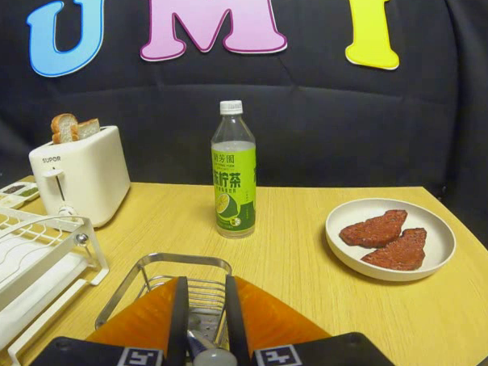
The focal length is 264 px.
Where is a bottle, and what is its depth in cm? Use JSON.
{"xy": [233, 169], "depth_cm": 33.1}
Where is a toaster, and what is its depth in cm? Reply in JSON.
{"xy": [81, 177], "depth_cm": 36.8}
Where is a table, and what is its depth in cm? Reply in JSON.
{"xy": [375, 316], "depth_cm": 18.9}
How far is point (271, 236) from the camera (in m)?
0.37
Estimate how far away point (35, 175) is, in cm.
36.1
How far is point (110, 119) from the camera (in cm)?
62.9
